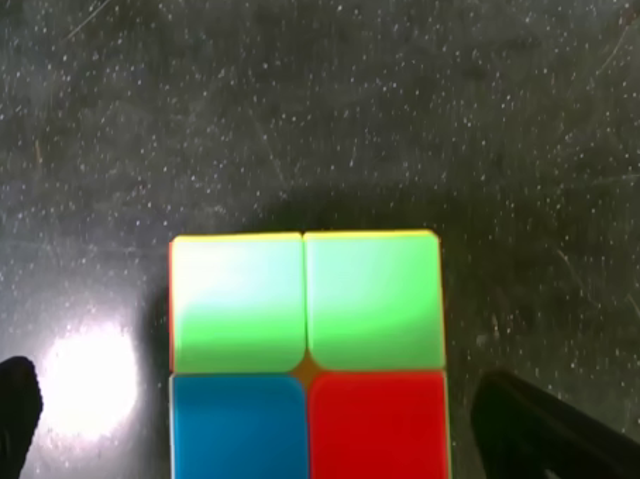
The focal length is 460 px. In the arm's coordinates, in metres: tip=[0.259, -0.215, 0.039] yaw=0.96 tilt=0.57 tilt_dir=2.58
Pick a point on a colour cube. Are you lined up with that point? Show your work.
Colour cube: at (305, 352)
Spot straight below the gripper: (258, 371)
Gap right in the picture ≈ 0.009 m
Gap up in the picture ≈ 0.008 m
Picture right, in the arm's axes = (cos(yaw), sin(yaw)) = (cos(0.96), sin(0.96)) = (0.574, 0.819)
Picture up, in the arm's axes = (-sin(yaw), cos(yaw)) = (-0.819, 0.574)
Move = gap right · picture right + gap up · picture up = 0.009 · (0.574, 0.819) + 0.008 · (-0.819, 0.574) = (-0.001, 0.012) m
New position = tip + move = (0.259, -0.215) + (-0.001, 0.012) = (0.258, -0.203) m
Length of the move = √((-0.001)² + 0.012²) = 0.012 m
Lined up (within 0.02 m)? 0.012 < 0.02, so yes
